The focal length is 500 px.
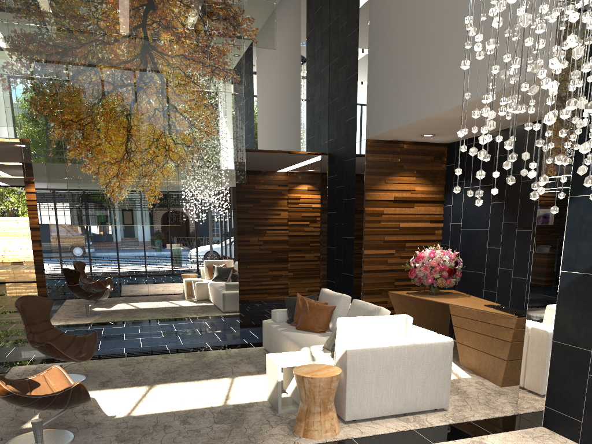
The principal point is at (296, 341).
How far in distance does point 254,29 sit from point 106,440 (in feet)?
18.1

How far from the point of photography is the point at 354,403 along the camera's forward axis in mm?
4193

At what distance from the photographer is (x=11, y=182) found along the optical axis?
13462mm

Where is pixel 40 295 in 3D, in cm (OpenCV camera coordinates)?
(-502, -91, 980)

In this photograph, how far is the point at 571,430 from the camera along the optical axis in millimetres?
3905

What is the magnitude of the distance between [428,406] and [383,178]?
12.5 feet

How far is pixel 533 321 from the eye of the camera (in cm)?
419

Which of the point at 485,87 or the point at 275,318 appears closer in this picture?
the point at 485,87

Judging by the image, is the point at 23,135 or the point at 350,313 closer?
the point at 350,313

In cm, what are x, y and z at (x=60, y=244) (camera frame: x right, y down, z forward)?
(-335, -138, 711)

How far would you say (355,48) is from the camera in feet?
22.6

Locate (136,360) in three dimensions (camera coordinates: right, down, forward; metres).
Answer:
(-2.01, 0.23, 6.26)

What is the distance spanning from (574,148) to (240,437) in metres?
2.99

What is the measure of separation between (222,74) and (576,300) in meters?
5.15

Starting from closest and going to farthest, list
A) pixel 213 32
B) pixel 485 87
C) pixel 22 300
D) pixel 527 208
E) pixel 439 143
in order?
pixel 485 87
pixel 22 300
pixel 527 208
pixel 213 32
pixel 439 143

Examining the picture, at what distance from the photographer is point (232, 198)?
304 inches

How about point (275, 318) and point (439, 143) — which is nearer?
point (275, 318)

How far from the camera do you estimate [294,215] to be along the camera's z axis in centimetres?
1109

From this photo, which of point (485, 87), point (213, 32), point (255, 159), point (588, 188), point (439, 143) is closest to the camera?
point (588, 188)

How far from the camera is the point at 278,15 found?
737 cm

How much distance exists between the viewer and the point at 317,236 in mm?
11355

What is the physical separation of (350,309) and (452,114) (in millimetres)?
2322

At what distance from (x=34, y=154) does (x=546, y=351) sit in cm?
600
